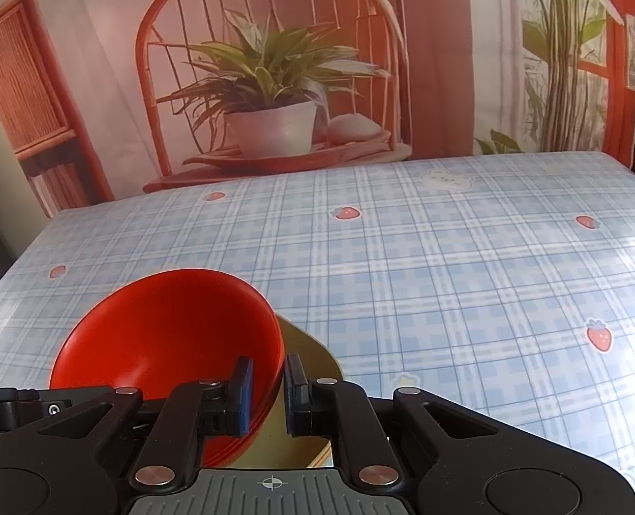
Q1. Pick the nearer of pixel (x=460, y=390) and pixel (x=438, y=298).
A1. Pixel (x=460, y=390)

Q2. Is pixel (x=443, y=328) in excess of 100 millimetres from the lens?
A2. Yes

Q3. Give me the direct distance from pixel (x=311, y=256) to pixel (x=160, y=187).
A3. Approx. 414 millimetres

